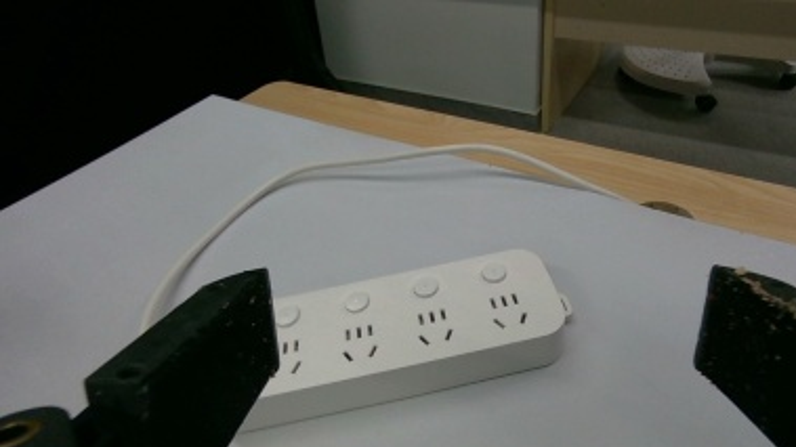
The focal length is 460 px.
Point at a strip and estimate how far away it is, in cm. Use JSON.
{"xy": [410, 332], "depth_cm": 25.2}
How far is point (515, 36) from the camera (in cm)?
138.8
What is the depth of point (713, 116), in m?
1.56
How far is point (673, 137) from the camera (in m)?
1.49
